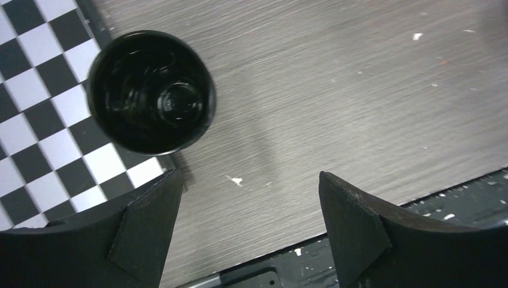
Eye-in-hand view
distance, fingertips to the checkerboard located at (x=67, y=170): 244 mm
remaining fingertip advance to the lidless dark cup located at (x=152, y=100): 118 mm
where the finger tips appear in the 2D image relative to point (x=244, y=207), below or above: above
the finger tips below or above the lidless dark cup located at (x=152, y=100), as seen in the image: below
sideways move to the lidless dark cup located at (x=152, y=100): 99 mm left
